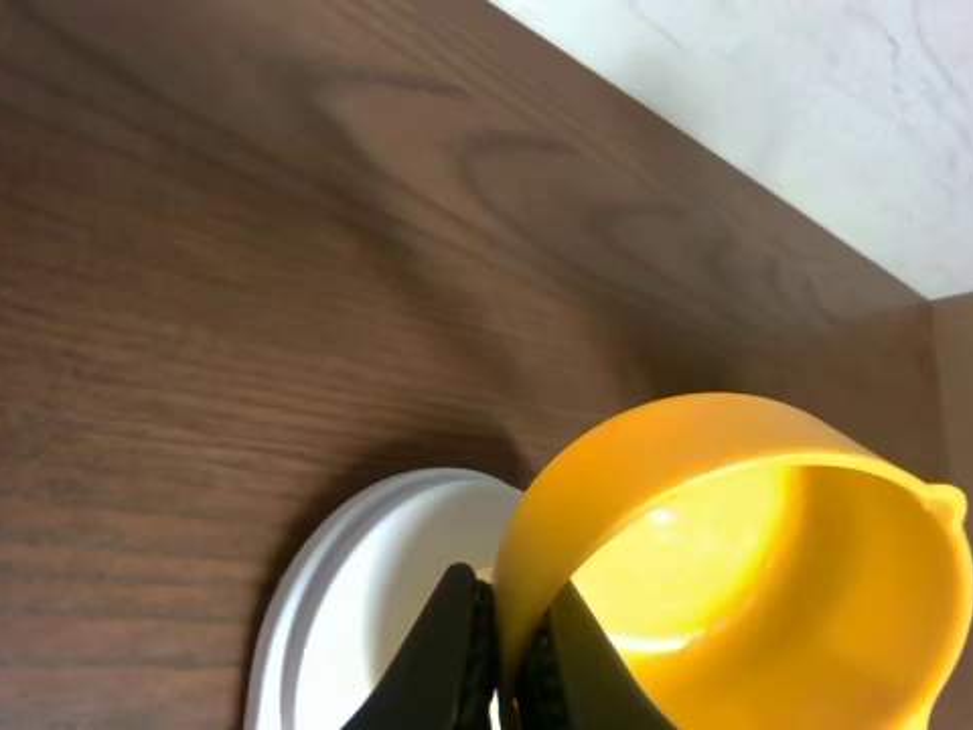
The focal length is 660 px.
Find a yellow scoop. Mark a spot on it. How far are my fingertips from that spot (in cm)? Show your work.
Where the fingertips would meet: at (497, 599), depth: about 9.5 cm
Yellow scoop: at (763, 554), depth: about 11.0 cm
Ahead = object depth - fingertip depth = 11.0 - 9.5 = 1.5 cm
Right of the fingertips: about 4.4 cm
Down from the fingertips: about -0.2 cm
Total distance = sqrt(ahead^2 + right^2 + down^2) = sqrt(1.5^2 + 4.4^2 + (-0.2)^2) = 4.7 cm
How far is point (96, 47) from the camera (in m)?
0.226
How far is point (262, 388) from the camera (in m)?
0.249
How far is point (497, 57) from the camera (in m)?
0.367
